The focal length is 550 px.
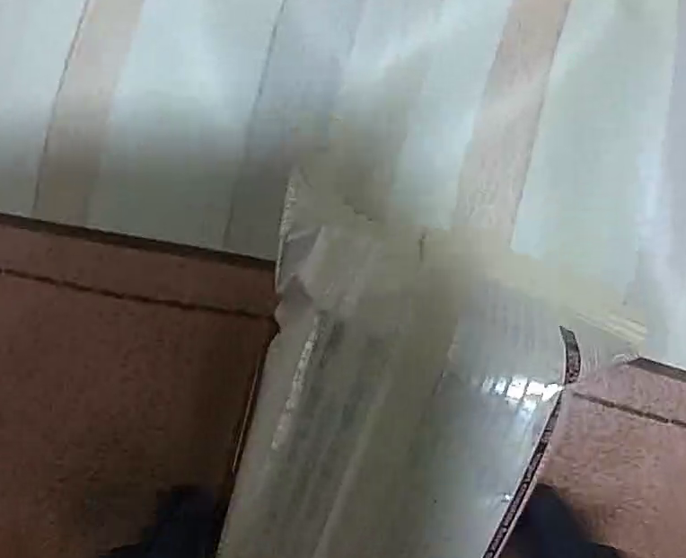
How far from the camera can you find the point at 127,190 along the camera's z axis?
0.103m

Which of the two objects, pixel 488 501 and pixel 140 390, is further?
pixel 140 390

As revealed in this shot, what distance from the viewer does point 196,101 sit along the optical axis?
102 mm

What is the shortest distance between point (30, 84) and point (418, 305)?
9.3 centimetres

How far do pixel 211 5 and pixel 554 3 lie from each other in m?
0.070

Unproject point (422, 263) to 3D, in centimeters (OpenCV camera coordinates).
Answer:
(1.3, -0.3, 9.0)

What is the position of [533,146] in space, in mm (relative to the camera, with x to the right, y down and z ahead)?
(37, -27, 102)

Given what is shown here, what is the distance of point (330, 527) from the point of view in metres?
0.085

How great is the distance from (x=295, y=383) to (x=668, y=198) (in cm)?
8.6

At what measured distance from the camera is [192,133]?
10.2 centimetres

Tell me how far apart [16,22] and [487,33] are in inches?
4.01

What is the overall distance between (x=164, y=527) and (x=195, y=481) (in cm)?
1.8

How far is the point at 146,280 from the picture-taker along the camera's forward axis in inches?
4.15

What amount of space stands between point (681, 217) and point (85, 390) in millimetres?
133

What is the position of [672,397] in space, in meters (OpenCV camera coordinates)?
(0.075, 0.025, 0.107)

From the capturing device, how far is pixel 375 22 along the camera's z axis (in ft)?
0.330

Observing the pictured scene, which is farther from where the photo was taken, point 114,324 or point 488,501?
point 114,324

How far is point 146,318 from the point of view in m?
0.106

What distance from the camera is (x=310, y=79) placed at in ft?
0.335

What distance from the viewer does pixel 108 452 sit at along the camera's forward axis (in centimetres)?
10.6
